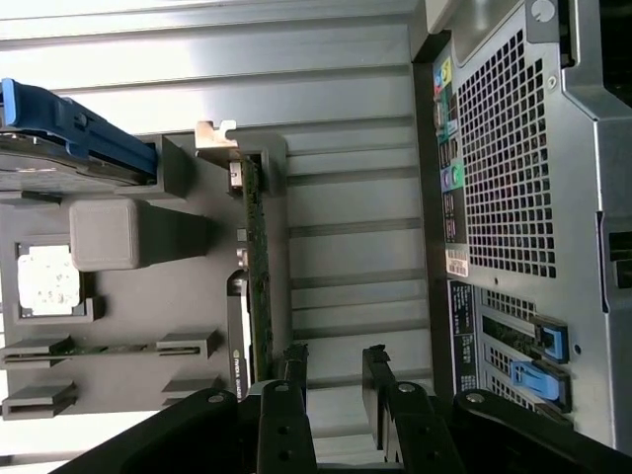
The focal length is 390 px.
Seen from the camera, which is farther off, the spot at (416, 205) or the gpu seen at (259, 268)?
spot at (416, 205)

Seen from the camera, which is farther off, the spot at (411, 416) or the spot at (248, 305)?
spot at (248, 305)

Seen from the camera, which is farther off, the spot at (459, 265) or the spot at (25, 98)?
spot at (459, 265)

Seen from the camera, which is farther off, the spot at (78, 241) or the spot at (126, 33)?
spot at (126, 33)

